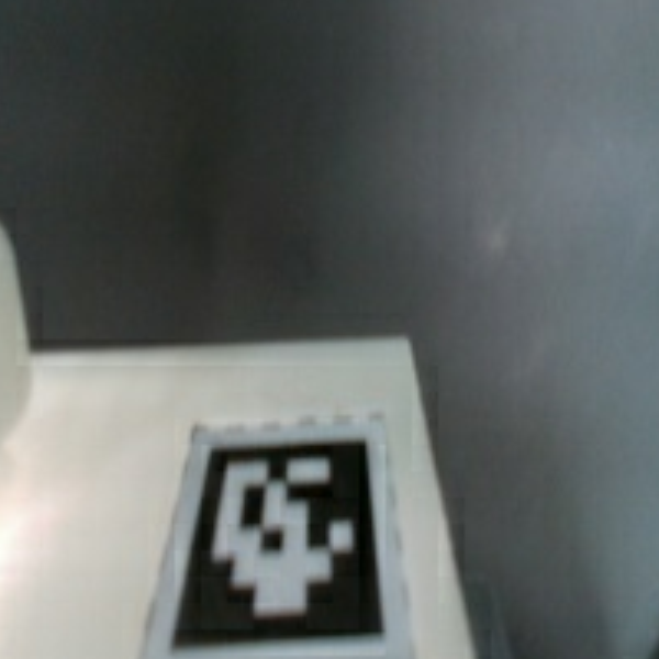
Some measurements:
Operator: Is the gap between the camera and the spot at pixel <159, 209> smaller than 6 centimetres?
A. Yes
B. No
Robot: B
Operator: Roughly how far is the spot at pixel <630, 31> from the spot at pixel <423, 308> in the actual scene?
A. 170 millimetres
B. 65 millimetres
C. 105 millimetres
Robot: B
